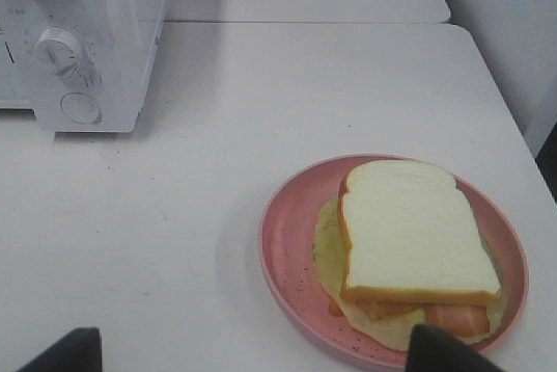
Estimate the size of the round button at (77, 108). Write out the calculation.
Actual size: about 3.5 cm
Opposite edges: (61, 108), (99, 108)
Apparent size = 99 - 61 = 38 px
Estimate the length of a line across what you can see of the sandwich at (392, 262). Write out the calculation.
Actual size: about 12.3 cm
Opposite edges: (323, 288), (478, 231)
Apparent size = sqrt((478 - 323)^2 + (288 - 231)^2) = 165 px
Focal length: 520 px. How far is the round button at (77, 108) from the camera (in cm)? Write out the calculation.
Distance from the camera = focal length * actual size / apparent size = 520 * 3.5 / 38 = 47.9 cm
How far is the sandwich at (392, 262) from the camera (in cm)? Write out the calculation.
Distance from the camera = focal length * actual size / apparent size = 520 * 12.3 / 165 = 38.8 cm
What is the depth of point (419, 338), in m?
0.112
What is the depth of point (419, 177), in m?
0.432
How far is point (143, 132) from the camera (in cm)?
54.7
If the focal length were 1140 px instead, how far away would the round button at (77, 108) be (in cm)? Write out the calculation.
Distance from the camera = focal length * actual size / apparent size = 1140 * 3.5 / 38 = 105.0 cm
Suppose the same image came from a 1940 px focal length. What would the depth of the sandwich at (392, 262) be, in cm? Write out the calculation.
Distance from the camera = focal length * actual size / apparent size = 1940 * 12.3 / 165 = 144.6 cm
